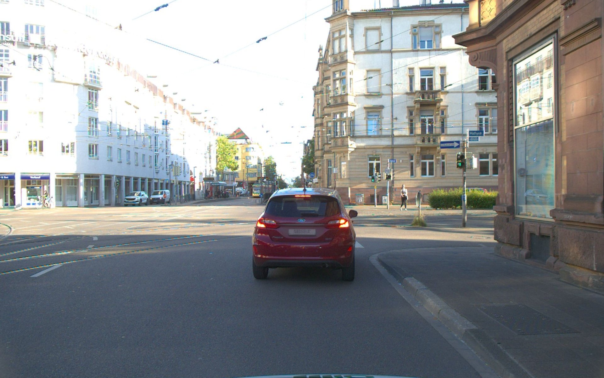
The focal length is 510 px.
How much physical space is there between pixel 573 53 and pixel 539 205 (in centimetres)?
344

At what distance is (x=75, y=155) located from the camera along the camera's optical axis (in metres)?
53.3

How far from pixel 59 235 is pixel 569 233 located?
16.3 metres

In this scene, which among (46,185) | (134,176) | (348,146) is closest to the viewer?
(348,146)

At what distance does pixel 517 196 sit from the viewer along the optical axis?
10.3 meters

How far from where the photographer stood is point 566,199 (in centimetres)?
789

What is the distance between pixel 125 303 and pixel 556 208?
696 cm

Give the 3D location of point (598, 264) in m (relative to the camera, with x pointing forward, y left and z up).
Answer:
(6.91, -3.96, -1.02)

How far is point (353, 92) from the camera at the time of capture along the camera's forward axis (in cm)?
4958

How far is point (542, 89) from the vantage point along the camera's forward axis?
30.7 feet

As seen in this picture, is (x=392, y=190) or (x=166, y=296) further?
(x=392, y=190)

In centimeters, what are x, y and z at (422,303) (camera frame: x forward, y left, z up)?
(682, -156, -150)

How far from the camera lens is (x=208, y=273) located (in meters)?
9.08

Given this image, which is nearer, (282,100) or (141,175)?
(282,100)

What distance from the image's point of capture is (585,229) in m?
7.22

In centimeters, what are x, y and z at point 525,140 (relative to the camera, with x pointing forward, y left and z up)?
(1045, -450, 89)

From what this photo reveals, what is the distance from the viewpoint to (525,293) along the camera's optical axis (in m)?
6.79

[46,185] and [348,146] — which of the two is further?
[46,185]

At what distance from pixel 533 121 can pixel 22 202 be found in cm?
5231

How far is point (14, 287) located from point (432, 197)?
34.8 meters

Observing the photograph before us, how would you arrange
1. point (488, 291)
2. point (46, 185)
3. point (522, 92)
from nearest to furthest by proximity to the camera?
point (488, 291)
point (522, 92)
point (46, 185)

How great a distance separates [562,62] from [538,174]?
101 inches

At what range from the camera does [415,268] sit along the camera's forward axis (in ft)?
28.9
